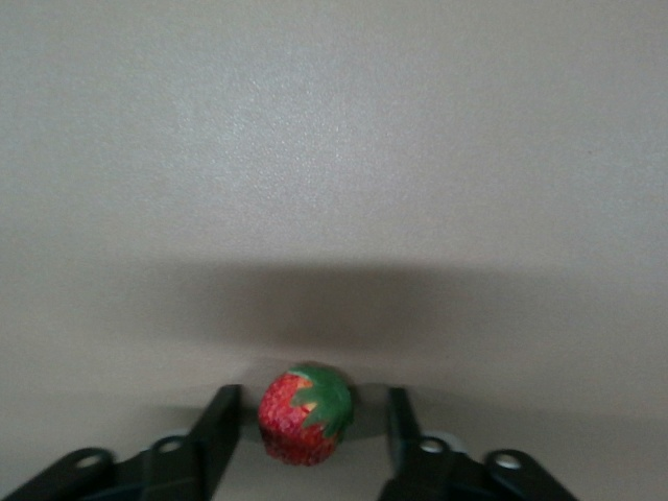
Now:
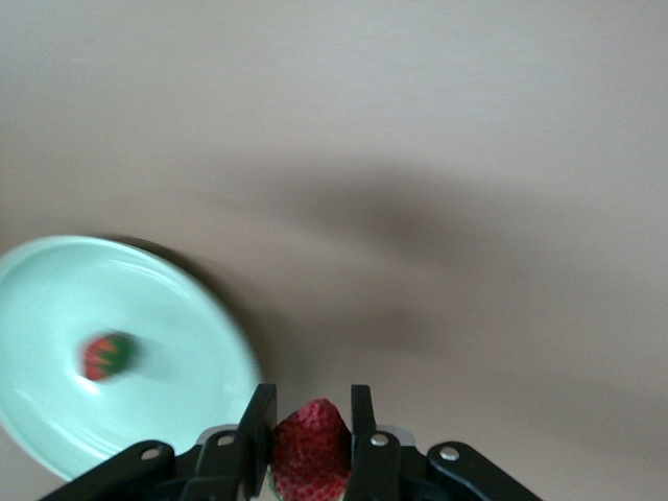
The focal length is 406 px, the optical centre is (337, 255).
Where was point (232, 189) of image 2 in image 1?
out of view
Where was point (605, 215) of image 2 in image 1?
[44, 90]
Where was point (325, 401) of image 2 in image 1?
moved
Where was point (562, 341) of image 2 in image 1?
[62, 304]
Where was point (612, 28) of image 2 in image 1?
out of view
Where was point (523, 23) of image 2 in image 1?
out of view
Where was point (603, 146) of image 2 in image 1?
out of view
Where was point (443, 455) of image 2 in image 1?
on the gripper
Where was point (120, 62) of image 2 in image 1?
out of view
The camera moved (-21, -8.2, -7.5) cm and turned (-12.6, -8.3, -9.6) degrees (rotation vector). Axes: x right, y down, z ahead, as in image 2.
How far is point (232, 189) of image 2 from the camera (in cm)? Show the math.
Match in image 1: out of view, so can't triangulate
Depth by eye ~ 23.8 cm
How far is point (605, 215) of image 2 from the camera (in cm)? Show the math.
Match in image 1: (44, 90)
Lens distortion: small
Without the rotation = (44, 90) rotated by (12.6, 8.3, 9.6) degrees = (133, -51)
Shift in x = 133 - 605 = -472 px
Pixels from centre = 133 - 337 = -204 px
Depth = (focal length * move right - pixels from centre * move ahead) / shift = (406 * (-21) - (-204) * (-7.5)) / (-472) = (-8526 - 1530) / (-472) = -10056 / (-472) = 21.3 cm
